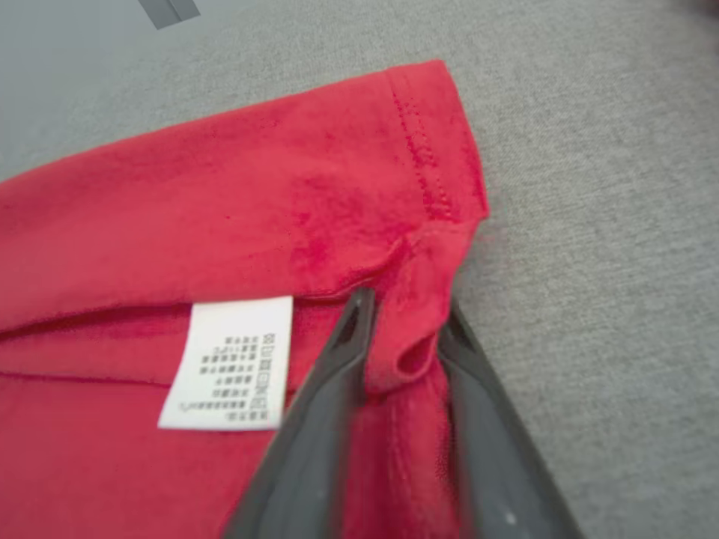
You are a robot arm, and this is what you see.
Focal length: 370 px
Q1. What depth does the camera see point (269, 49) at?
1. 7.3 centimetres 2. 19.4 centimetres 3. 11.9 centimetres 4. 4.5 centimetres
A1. 2. 19.4 centimetres

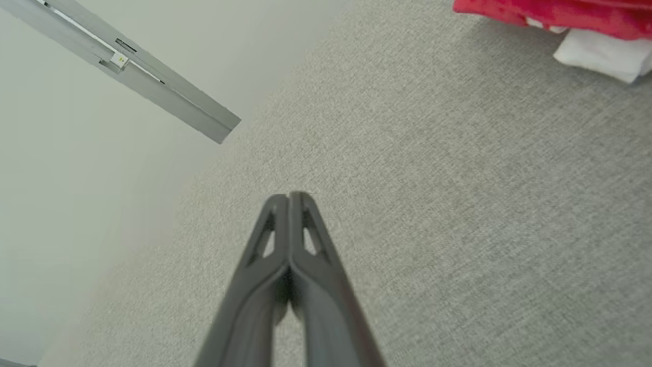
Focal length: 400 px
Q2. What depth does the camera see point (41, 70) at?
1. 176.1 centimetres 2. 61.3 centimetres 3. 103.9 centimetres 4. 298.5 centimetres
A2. 2. 61.3 centimetres

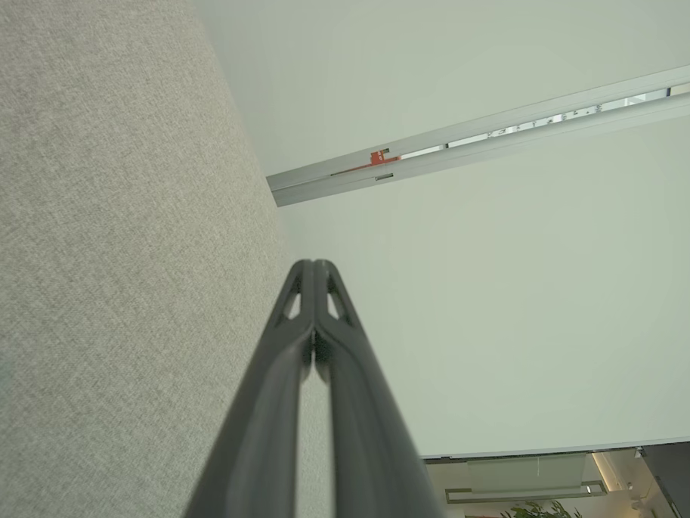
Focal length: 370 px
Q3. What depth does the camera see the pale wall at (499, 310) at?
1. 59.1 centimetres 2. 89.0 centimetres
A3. 2. 89.0 centimetres

